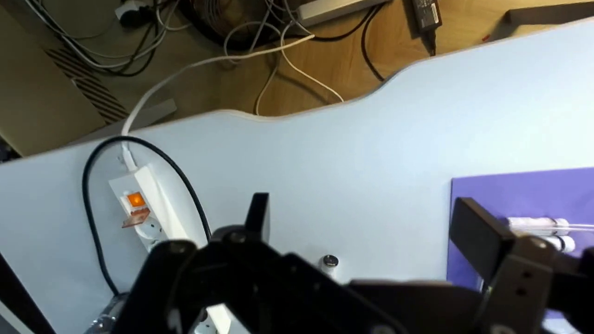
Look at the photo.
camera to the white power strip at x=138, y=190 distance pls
roughly 48.1 cm
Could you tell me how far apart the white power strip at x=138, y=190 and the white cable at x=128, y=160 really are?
roughly 4.7 cm
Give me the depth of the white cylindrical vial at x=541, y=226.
roughly 45.4 cm
